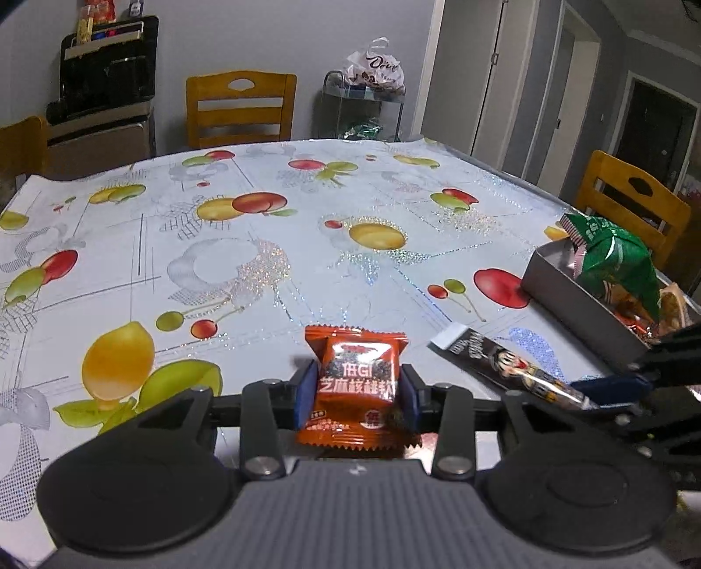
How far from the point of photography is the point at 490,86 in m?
1.95

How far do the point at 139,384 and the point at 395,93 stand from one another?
1.44m

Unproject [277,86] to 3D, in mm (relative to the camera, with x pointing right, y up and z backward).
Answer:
(-300, 792, -1044)

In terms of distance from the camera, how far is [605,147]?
9.125 ft

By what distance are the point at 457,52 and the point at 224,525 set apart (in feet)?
9.53

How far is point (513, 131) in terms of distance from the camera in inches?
79.64

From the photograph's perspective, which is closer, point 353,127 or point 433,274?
point 433,274

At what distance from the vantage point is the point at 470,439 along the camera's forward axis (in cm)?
7.0

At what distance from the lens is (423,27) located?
4.132 feet

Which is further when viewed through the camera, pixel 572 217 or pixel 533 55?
pixel 533 55

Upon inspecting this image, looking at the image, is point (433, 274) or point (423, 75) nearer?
point (433, 274)

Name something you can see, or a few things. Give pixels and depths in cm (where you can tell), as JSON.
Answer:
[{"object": "fruit cloth", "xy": [307, 263], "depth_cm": 25.8}, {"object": "orange pack", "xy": [355, 385], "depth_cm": 13.7}, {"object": "box", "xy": [570, 302], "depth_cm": 22.5}, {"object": "wooden chair", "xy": [240, 110], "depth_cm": 104.1}, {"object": "white plastic bag", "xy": [375, 70], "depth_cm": 110.3}, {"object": "wire rack", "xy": [364, 110]}]

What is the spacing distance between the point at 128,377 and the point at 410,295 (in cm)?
20.1

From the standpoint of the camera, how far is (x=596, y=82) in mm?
2098

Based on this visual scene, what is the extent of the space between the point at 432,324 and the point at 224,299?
0.14m

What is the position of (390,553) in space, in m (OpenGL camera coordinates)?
(0.005, -0.039, -0.037)

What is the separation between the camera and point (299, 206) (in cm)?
34.1

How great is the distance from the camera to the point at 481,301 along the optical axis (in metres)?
0.25
